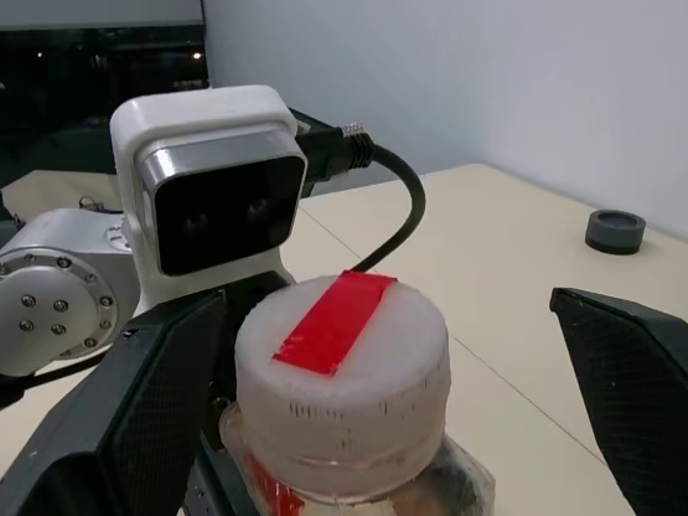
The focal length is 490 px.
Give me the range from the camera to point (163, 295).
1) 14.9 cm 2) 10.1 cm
1

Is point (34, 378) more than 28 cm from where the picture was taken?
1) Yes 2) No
2

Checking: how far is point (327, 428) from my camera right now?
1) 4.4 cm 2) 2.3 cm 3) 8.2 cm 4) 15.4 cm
3

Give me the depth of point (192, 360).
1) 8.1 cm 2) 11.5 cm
1

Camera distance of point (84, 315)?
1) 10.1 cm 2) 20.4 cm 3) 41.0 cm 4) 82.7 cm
2

